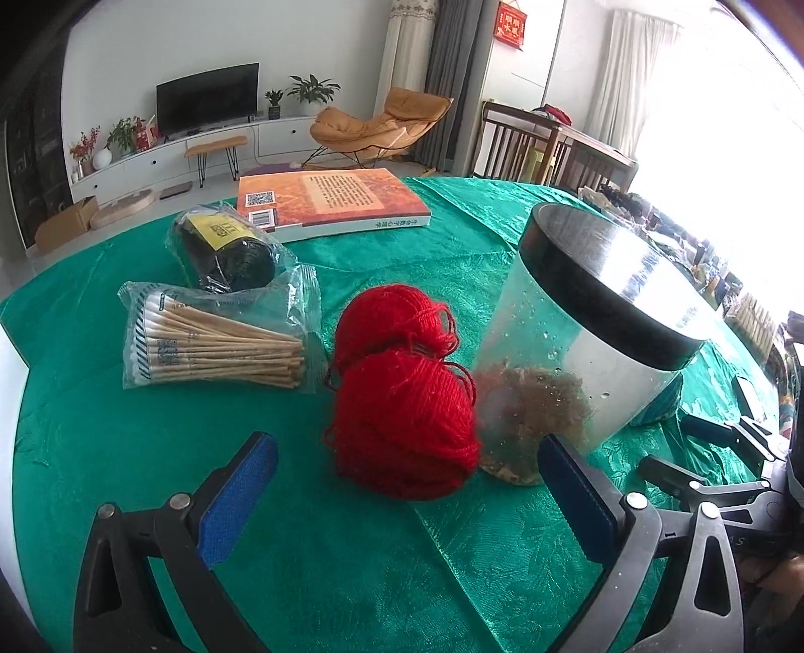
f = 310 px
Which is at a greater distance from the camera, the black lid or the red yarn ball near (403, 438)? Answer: The red yarn ball
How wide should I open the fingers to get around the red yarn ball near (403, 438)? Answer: 5.7 centimetres
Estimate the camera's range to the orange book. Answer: 28.4 centimetres
